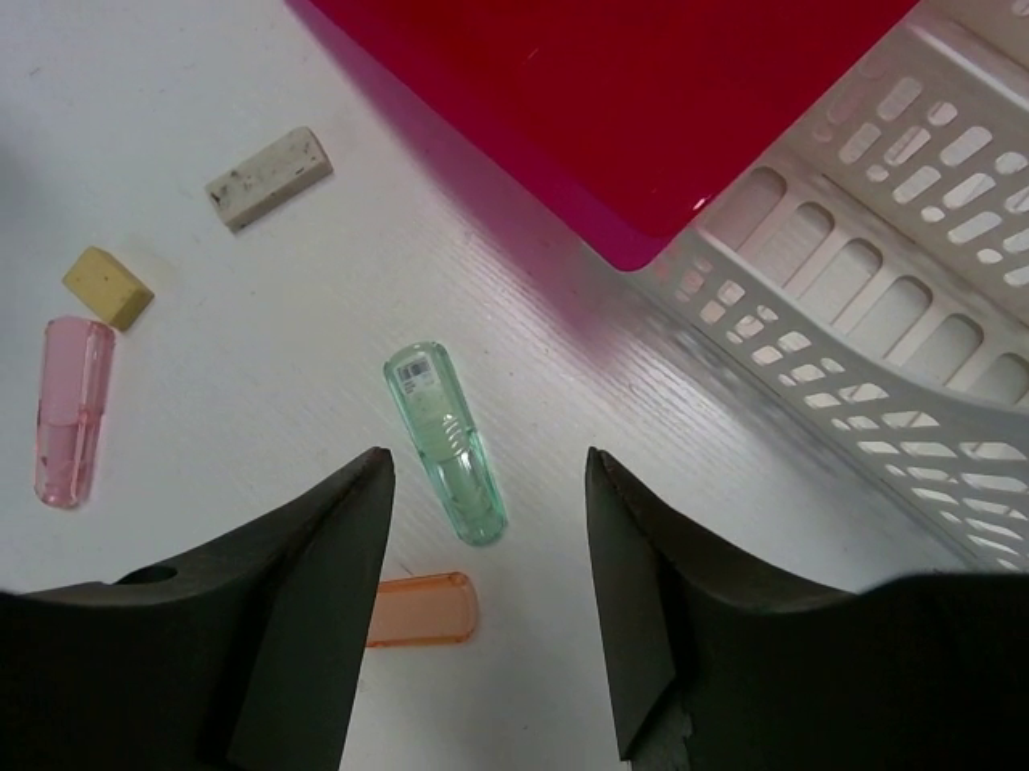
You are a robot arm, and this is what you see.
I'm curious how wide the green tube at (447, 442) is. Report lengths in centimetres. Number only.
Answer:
2.6
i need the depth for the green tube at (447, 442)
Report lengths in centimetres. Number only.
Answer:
25.6
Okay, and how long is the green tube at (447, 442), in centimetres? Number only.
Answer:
8.7
